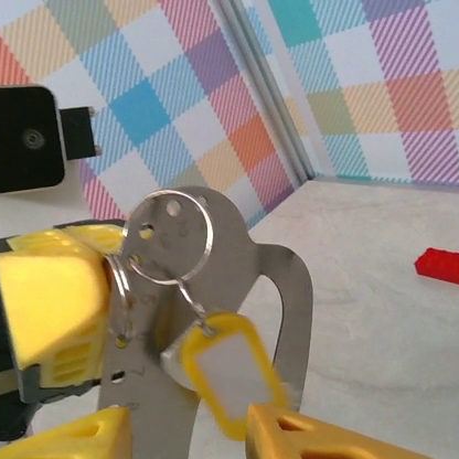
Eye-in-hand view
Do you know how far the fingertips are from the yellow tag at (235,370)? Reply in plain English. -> roughly 3.2 cm
